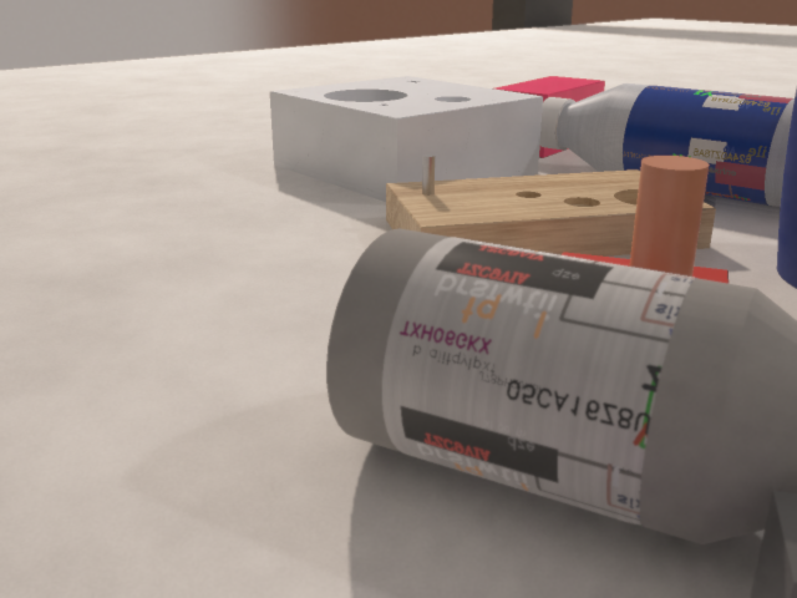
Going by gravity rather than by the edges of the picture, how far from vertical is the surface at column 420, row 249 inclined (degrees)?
79 deg.
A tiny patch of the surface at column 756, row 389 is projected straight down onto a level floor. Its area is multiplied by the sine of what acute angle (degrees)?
35 deg.
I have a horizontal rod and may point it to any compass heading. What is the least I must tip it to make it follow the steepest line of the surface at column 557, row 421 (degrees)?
79 deg.
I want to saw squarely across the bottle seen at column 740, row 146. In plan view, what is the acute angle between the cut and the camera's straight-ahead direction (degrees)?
39 deg.
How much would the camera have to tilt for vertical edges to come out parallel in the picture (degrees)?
23 deg.
